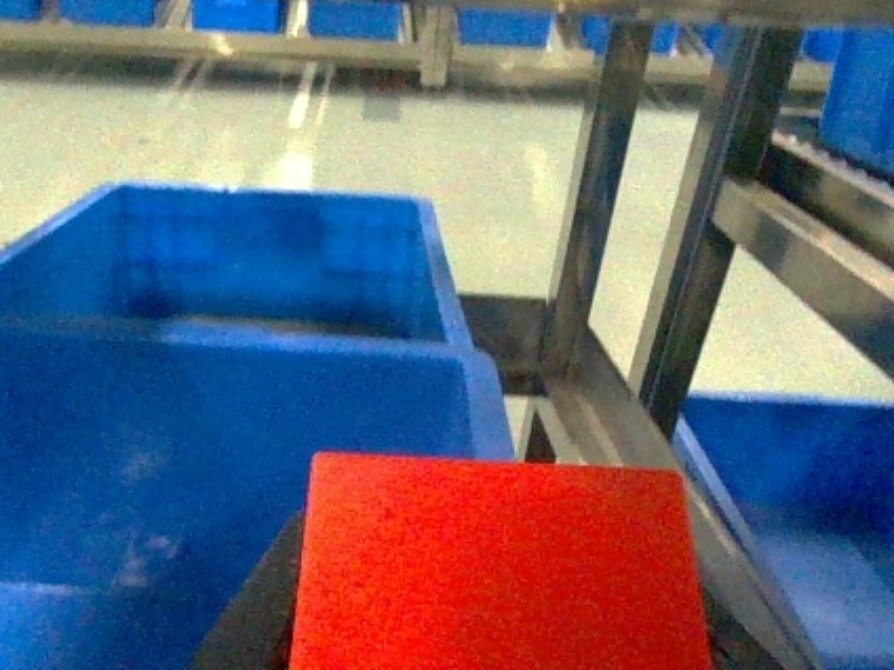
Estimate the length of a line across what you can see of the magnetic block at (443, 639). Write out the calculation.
Actual span: about 3.5 cm
Endpoints: (292, 639), (709, 639)
Apparent span = 709 - 292 = 417 px
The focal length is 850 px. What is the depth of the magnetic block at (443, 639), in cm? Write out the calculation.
Depth = focal length * actual span / apparent span = 850 * 3.5 / 417 = 7.1 cm
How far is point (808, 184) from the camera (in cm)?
71.1
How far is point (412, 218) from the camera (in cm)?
85.7
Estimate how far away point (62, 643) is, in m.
0.468
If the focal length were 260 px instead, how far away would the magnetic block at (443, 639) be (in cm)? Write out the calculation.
Depth = focal length * actual span / apparent span = 260 * 3.5 / 417 = 2.2 cm
